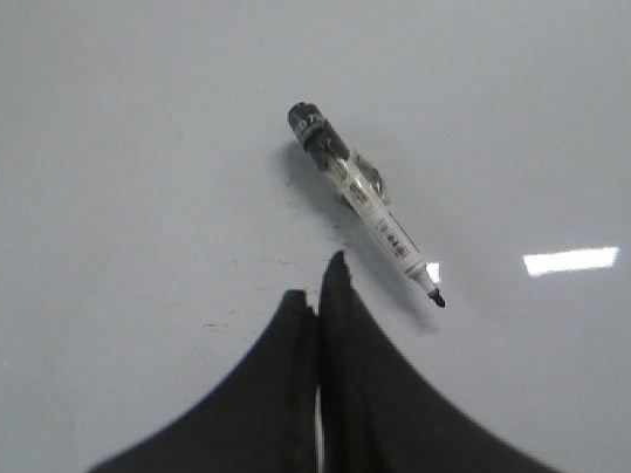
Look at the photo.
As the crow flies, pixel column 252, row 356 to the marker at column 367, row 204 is 0.23 m.
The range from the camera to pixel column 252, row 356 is 0.10 m.
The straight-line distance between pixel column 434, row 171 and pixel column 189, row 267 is 0.16 m.
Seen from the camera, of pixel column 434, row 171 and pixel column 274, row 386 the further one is pixel column 434, row 171.
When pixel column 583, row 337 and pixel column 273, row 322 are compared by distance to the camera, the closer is pixel column 273, row 322.
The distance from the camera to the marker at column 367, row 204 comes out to 0.32 m.
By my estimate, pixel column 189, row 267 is 0.35 m from the camera.
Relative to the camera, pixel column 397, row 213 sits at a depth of 0.34 m.
